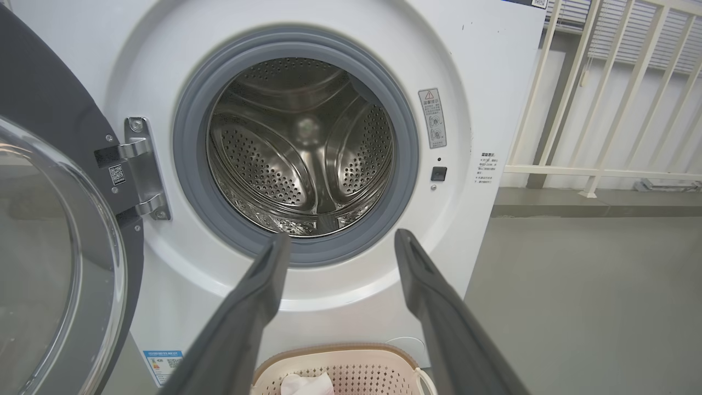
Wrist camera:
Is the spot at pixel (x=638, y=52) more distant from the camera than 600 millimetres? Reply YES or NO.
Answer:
YES
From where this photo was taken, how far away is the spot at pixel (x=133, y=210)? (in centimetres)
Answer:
Around 32.9 centimetres.
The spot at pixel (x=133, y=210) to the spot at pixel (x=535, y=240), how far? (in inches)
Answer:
I get 60.3 inches.
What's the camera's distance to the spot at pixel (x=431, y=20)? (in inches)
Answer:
11.5 inches from the camera.
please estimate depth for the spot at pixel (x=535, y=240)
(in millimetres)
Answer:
1296 millimetres, roughly.
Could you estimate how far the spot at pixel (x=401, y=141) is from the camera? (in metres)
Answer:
0.351 metres from the camera.
